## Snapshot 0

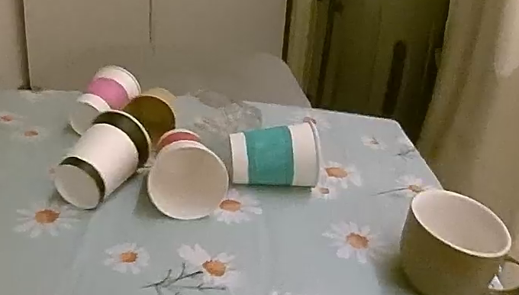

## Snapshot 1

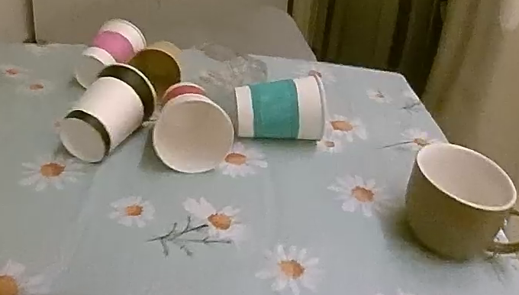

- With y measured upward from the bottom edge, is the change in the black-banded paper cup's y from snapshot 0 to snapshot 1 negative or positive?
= positive
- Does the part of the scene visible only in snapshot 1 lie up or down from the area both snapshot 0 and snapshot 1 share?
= down
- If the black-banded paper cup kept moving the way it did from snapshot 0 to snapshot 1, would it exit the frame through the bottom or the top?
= the top
